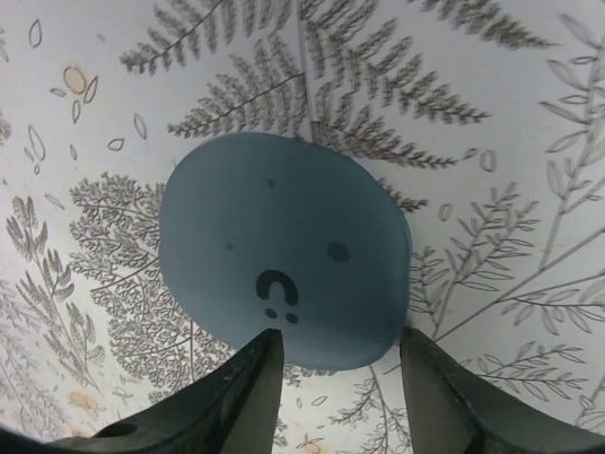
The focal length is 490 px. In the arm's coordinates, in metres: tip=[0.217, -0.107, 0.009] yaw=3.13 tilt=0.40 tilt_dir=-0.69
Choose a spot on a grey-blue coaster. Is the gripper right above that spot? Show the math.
Grey-blue coaster: pixel (285, 230)
Spot straight below the gripper: (348, 324)
Error right in the image ≈ -0.018 m
Error up in the image ≈ 0.031 m
Image right, in the arm's axes = (cos(yaw), sin(yaw)) = (cos(3.13), sin(3.13)) = (-1.000, 0.012)
Image up, in the arm's axes = (-sin(yaw), cos(yaw)) = (-0.012, -1.000)
Move = error right × image right + error up × image up = -0.018 × (-1.000, 0.012) + 0.031 × (-0.012, -1.000) = (0.018, -0.031) m
New position = tip + move = (0.217, -0.107) + (0.018, -0.031) = (0.235, -0.138) m
Distance to move = √(0.018² + (-0.031)²) = 0.036 m
Lined up (within 0.02 m)? 0.036 ≥ 0.02, so no
